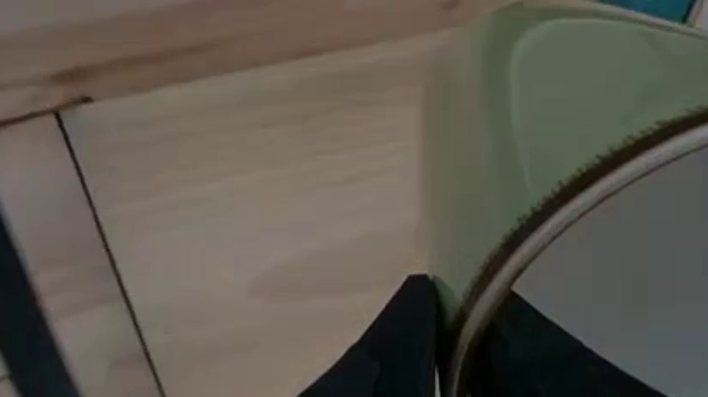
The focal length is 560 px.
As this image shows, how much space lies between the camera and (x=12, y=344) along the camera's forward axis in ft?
0.96

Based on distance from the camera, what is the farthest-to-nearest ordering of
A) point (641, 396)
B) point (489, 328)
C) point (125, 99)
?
point (125, 99) → point (489, 328) → point (641, 396)

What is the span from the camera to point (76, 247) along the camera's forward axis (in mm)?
292

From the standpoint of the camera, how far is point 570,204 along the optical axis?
0.07 meters

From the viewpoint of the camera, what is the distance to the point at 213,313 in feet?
0.90

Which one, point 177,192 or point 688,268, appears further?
point 177,192

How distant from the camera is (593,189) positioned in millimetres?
67

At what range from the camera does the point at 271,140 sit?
26.6 centimetres

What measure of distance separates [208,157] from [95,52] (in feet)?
0.26

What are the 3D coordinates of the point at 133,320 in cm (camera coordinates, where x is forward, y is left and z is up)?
(26.4, 10.0, -5.6)

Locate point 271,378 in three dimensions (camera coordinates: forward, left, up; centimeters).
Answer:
(29.3, 4.2, -9.4)

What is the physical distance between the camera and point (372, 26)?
0.32 meters

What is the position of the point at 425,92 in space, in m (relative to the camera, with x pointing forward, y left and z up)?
(0.285, -0.037, 0.054)

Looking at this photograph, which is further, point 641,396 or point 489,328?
point 489,328

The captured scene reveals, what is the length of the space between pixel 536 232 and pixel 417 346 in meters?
0.02

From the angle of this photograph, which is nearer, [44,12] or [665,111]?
[665,111]

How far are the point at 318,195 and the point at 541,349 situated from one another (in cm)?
21.4

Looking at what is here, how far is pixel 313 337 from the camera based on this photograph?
0.971ft

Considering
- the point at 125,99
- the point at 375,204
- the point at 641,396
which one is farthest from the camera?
the point at 375,204

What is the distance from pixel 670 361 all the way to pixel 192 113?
0.21 metres

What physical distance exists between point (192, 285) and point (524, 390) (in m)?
0.23

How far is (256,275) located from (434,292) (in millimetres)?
196

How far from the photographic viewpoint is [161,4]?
28.0 centimetres
